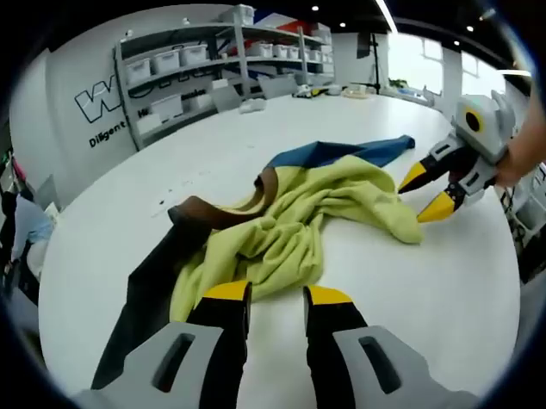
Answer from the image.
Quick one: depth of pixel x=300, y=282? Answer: approximately 0.147 metres
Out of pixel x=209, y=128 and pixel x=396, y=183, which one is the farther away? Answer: pixel x=209, y=128
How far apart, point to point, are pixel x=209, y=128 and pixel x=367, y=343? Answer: approximately 0.748 metres
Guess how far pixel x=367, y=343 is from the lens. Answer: approximately 0.049 metres
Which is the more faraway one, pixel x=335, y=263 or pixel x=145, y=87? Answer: pixel x=145, y=87
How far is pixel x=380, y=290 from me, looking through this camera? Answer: approximately 0.127 metres
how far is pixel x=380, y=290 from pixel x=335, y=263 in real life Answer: approximately 0.051 metres
